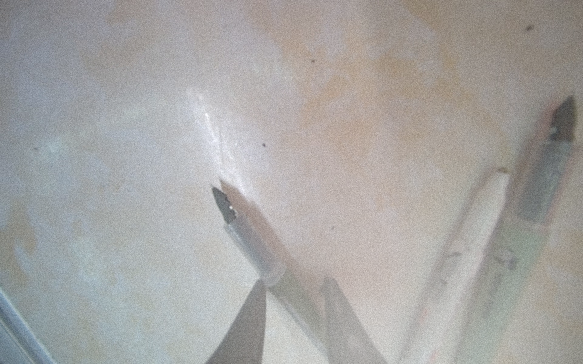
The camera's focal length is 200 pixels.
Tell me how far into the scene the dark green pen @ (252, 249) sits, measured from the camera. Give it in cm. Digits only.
8.6
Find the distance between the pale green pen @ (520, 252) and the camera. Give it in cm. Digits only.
7.6
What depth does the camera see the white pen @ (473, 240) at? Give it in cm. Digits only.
7.8
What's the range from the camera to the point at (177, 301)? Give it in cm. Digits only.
10.6
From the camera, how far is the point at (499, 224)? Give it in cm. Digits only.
8.3
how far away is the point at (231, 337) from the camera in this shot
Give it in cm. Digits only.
6.1
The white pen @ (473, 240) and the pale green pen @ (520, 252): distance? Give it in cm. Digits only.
1.6
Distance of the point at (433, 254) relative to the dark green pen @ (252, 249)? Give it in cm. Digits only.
7.9
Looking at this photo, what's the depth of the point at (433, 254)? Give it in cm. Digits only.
8.9
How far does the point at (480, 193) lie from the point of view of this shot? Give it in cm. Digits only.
7.8
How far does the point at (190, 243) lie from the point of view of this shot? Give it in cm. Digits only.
9.7
